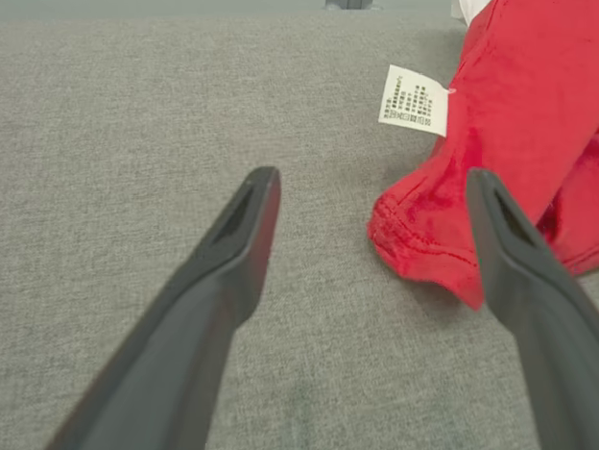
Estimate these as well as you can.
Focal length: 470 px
Prompt: How far should the jaws open to grab the white label? Give it in centimetres.
Response: approximately 2.9 cm

Prompt: What distance separates the white label from the camera? Give it in centimetres.
Response: approximately 20.0 cm

